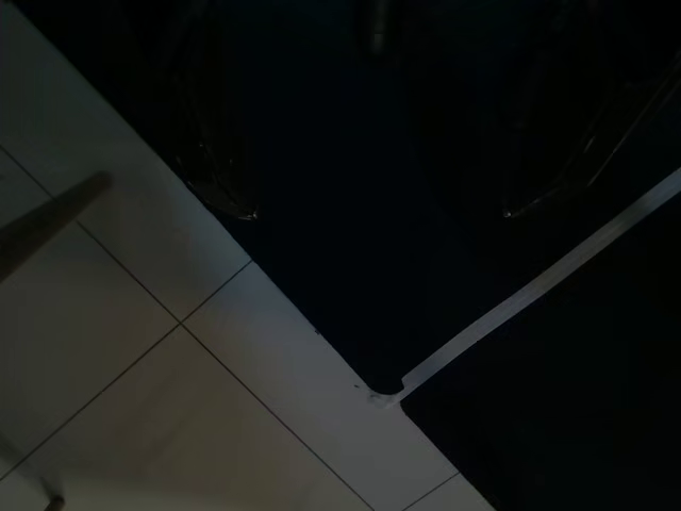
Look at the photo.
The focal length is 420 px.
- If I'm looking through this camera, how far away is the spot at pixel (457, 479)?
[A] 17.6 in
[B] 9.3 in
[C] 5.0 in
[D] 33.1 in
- [D]
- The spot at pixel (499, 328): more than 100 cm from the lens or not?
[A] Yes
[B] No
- [B]
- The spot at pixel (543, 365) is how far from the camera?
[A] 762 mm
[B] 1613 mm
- [A]
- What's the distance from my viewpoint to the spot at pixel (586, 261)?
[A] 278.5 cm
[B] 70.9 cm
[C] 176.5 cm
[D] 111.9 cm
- [B]
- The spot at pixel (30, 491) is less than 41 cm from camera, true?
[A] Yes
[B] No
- [B]
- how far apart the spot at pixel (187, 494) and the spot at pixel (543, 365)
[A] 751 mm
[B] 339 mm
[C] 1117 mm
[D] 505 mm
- [A]
